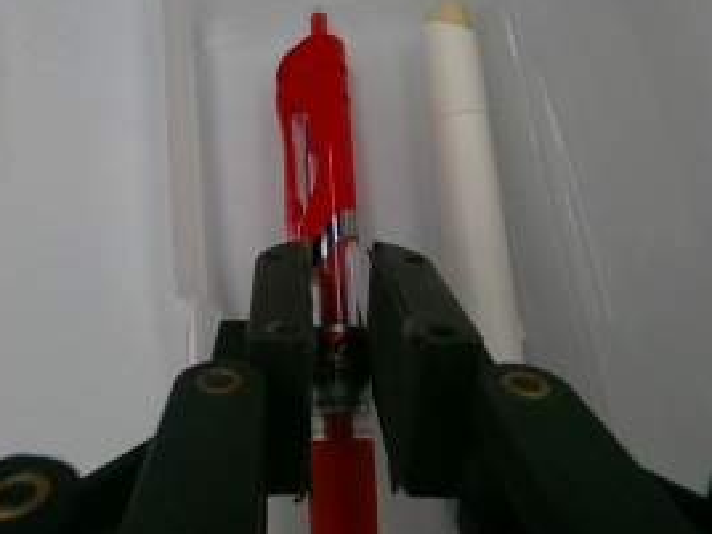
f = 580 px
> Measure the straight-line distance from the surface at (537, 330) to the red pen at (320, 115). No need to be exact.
The distance of the surface at (537, 330) from the red pen at (320, 115) is about 6 cm.
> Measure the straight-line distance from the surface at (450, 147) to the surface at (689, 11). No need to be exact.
The distance of the surface at (450, 147) from the surface at (689, 11) is about 8 cm.
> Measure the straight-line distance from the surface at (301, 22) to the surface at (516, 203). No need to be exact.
The distance of the surface at (301, 22) from the surface at (516, 203) is about 7 cm.
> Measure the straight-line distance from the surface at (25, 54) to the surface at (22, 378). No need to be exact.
The distance of the surface at (25, 54) from the surface at (22, 378) is about 8 cm.
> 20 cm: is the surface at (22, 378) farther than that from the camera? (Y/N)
N.
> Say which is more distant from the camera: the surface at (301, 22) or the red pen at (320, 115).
Of the surface at (301, 22) and the red pen at (320, 115), the more distant from the viewpoint is the surface at (301, 22).
